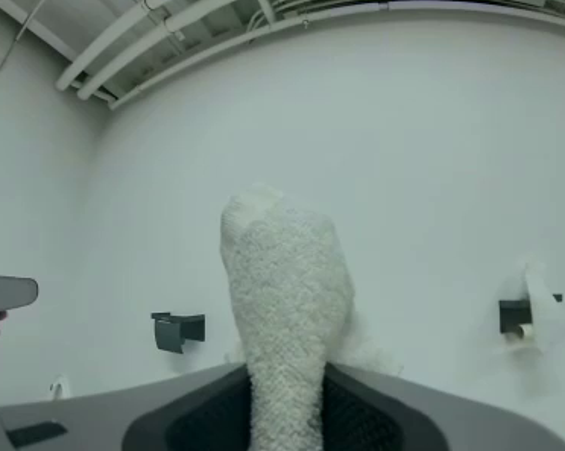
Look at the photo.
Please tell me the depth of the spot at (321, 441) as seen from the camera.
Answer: 7.6 cm.
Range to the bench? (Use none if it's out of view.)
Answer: none
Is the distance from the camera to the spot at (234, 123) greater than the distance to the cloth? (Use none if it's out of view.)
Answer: Yes.
